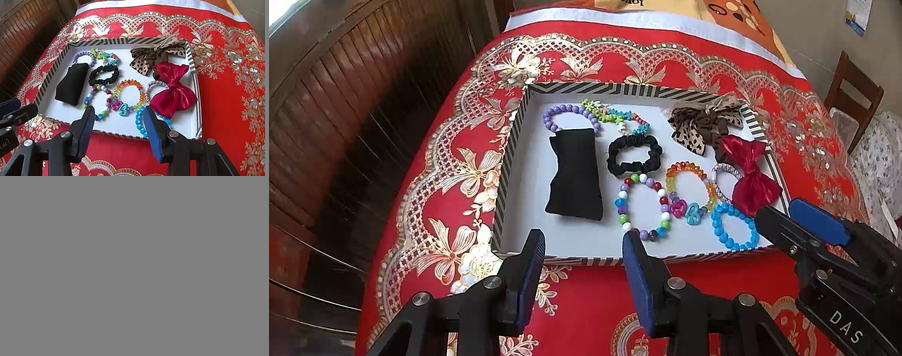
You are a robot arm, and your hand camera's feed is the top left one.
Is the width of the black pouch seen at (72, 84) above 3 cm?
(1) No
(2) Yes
2
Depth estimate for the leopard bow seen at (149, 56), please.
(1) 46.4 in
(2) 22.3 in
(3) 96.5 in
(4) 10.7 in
4
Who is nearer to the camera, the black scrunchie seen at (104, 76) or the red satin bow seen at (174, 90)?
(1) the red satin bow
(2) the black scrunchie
1
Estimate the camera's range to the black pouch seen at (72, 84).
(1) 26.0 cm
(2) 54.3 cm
1
